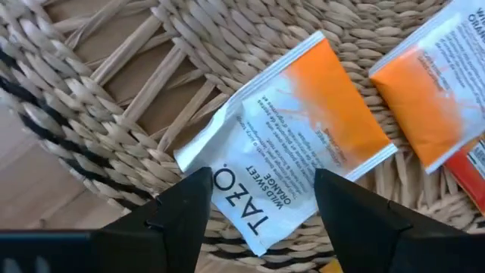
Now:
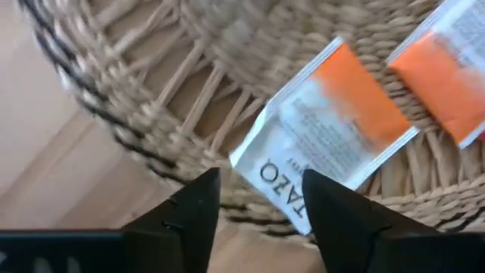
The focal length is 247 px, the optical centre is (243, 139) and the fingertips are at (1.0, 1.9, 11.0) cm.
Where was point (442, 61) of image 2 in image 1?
[422, 81]
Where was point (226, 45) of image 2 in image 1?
[191, 22]
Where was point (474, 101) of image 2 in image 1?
[446, 126]
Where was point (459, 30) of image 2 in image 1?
[442, 51]
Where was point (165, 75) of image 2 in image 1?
[105, 46]
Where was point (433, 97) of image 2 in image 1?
[409, 117]
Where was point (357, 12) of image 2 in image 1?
[345, 12]
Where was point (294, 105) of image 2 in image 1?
[260, 104]
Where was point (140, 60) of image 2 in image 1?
[71, 19]
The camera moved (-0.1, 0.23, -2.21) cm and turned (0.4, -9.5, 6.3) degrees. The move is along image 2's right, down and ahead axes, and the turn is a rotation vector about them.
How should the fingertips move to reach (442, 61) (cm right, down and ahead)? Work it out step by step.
Match in image 1: (422, 81)
Lens distortion: small
Without the rotation = (422, 81) rotated by (-0.4, 9.5, -6.3) degrees = (484, 50)
Parallax in x = 484 - 442 = 42 px
Pixels from centre = 484 - 243 = 241 px
Depth = (focal length × move right - pixels from centre × move ahead) / parallax = (247 × (-0.1) - 241 × (-2.21)) / 42 = (-24.7 - (-532.61)) / 42 = 507.91 / 42 = 12.1 cm
Right of the camera ≈ 9.9 cm
Down from the camera ≈ -3.9 cm
Offset = (right, down, depth) - fingertips = (9.9, -3.9, 12.1) - (1.0, 1.9, 11.0) = (8.9, -5.8, 1.1) cm
Between the fingers? no
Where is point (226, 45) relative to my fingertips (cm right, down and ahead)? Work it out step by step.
Match in image 1: (191, 22)
Lens distortion: small
Without the rotation = (191, 22) rotated by (-0.4, 9.5, -6.3) degrees = (221, 31)
Parallax in y = 31 - 45 = -14 px
Pixels from centre = 31 - 139 = -108 px
Depth = (focal length × move down - pixels from centre × move ahead) / parallax = (247 × 0.23 - (-108) × (-2.21)) / (-14) = (56.81 - 238.68) / (-14) = -181.87 / (-14) = 13.0 cm
Right of the camera = (x - centre x) × depth / focal length = (226 - 243) × 13.0 / 247 = -0.9 cm
Down from the camera = (y - centre y) × depth / focal length = (45 - 139) × 13.0 / 247 = -4.9 cm
Offset = (right, down, depth) - fingertips = (-0.9, -4.9, 13.0) - (1.0, 1.9, 11.0) = (-1.9, -6.8, 2.0) cm
Between the fingers? no
